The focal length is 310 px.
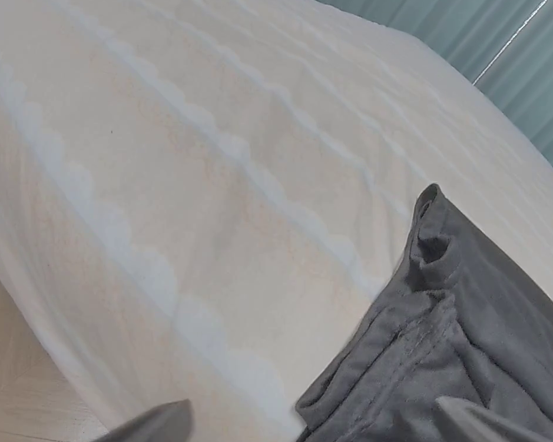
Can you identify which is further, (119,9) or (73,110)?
(119,9)

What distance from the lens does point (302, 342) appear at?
0.383ft

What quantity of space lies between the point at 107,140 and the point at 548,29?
5.958ft

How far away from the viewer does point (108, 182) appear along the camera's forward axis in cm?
12.8

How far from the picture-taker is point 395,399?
0.11 meters

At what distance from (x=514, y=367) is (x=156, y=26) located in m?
0.35

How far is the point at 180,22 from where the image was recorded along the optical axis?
0.805 ft

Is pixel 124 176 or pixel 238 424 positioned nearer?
pixel 238 424

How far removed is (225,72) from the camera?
216mm

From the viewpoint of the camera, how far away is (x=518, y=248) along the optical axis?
26.4 cm

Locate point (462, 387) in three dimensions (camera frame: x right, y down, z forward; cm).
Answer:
(9.5, 8.5, 12.6)

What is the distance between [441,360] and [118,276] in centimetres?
15.4

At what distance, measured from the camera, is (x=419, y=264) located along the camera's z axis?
0.535 feet

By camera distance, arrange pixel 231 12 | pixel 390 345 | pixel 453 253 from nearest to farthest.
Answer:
pixel 390 345 → pixel 453 253 → pixel 231 12

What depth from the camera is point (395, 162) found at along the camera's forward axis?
0.24 meters

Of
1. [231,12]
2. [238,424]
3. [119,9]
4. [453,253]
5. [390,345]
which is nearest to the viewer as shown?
[238,424]

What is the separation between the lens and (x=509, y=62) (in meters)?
1.18

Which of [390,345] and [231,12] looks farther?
[231,12]

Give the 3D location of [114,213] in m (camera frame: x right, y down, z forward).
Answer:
(-0.067, -0.004, 0.122)

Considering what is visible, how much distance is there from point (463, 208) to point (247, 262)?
0.23 m

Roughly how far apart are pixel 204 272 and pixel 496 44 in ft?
5.84

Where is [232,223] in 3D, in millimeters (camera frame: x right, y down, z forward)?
(-20, 1, 137)

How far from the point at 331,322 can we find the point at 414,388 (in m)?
0.05
